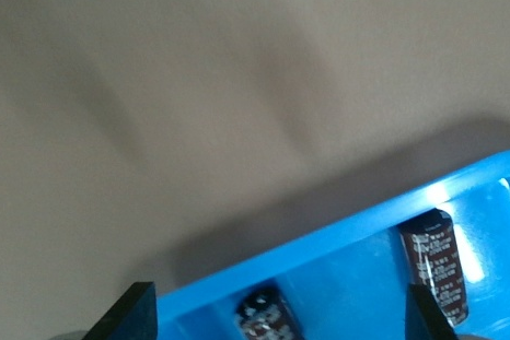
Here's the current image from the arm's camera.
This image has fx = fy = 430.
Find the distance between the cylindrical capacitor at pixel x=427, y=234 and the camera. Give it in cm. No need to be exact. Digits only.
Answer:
21
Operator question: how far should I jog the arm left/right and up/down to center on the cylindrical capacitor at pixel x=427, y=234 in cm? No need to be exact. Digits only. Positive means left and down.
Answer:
(-7, -1)
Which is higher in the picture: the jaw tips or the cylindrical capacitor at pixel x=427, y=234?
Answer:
the cylindrical capacitor at pixel x=427, y=234
